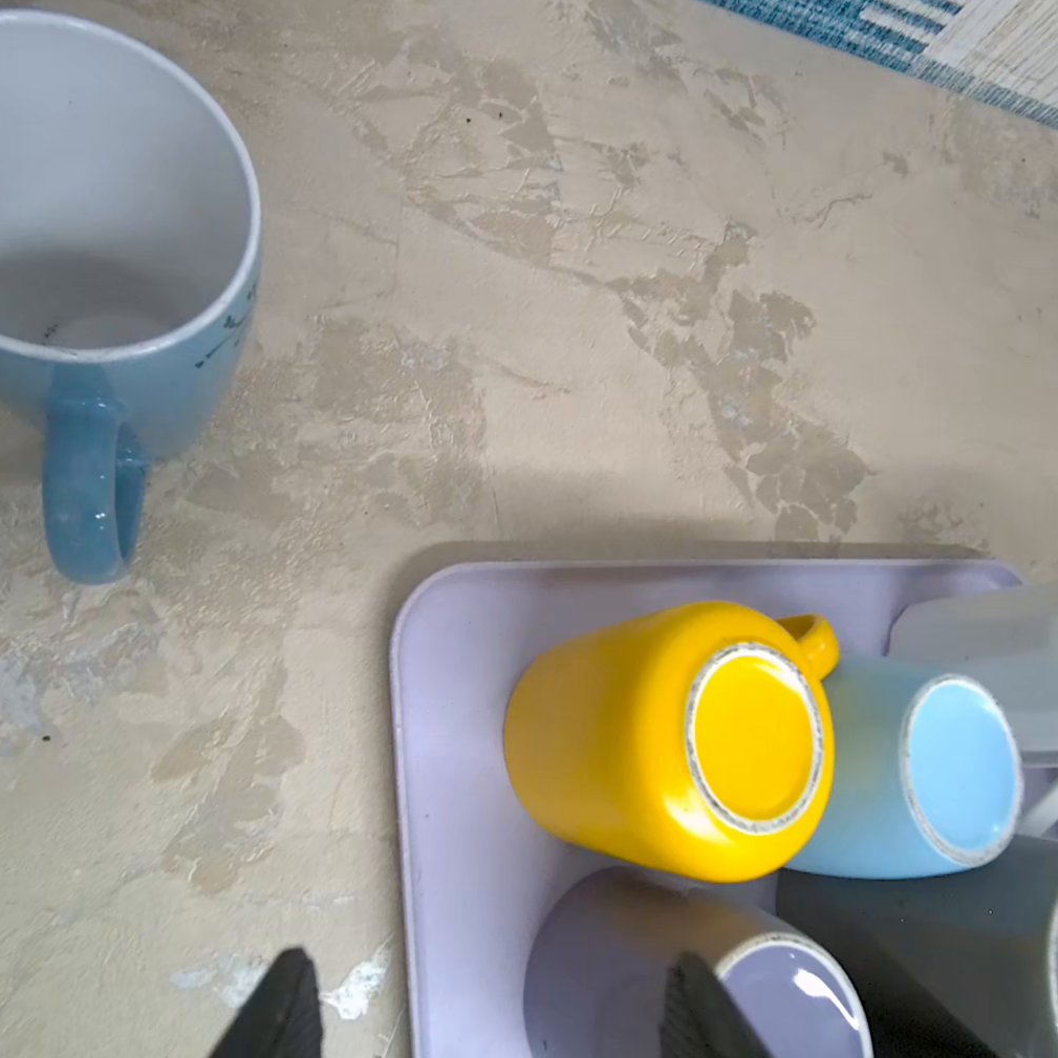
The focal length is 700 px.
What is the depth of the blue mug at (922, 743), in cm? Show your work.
True span ≈ 6.7 cm
Edges: (896, 877), (937, 669)
Span in the image = √((937 - 896)² + (877 - 669)²) = 212 px
Distance from the camera = focal length · true span / span in the image = 700 · 6.7 / 212 = 22.1 cm
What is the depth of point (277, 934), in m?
0.241
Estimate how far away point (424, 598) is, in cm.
27.6
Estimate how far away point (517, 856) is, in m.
0.274
